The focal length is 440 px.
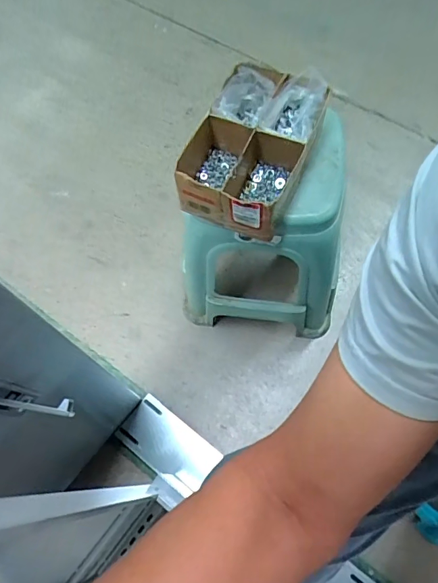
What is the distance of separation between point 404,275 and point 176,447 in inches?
37.68

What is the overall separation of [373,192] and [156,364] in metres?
0.813

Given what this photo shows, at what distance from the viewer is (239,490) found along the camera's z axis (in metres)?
0.301

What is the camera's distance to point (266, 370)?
3.778 ft

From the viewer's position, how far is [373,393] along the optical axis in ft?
0.865

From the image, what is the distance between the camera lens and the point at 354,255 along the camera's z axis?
1.254m

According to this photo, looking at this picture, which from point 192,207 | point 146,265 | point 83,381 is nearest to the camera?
point 192,207

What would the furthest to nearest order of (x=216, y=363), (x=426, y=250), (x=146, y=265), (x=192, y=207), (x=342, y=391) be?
1. (x=146, y=265)
2. (x=216, y=363)
3. (x=192, y=207)
4. (x=342, y=391)
5. (x=426, y=250)

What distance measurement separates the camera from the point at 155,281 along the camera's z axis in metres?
1.257

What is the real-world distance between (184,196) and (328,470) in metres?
0.546

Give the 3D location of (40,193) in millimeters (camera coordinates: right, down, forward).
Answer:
(-559, -309, 1373)

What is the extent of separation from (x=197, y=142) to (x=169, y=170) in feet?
2.101

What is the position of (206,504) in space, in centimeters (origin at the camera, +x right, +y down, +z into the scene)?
(-0.9, 14.7, 30.1)

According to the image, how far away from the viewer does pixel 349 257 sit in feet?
4.097

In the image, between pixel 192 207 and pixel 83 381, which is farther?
pixel 83 381

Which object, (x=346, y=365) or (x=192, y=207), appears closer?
(x=346, y=365)

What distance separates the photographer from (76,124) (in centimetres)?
147.9

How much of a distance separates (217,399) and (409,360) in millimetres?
909

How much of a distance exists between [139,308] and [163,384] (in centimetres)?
22.9

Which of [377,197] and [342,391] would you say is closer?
[342,391]

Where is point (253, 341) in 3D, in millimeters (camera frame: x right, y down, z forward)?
(93, 135, 1174)

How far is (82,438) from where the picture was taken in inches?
40.94

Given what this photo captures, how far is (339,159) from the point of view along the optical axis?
2.767ft
